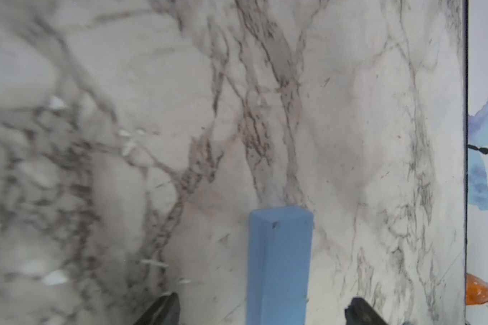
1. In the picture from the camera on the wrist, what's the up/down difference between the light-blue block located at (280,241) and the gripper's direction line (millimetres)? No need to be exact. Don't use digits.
up: thirteen millimetres
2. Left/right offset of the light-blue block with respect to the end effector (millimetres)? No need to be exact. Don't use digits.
right: ten millimetres
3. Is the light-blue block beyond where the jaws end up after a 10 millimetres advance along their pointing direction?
yes
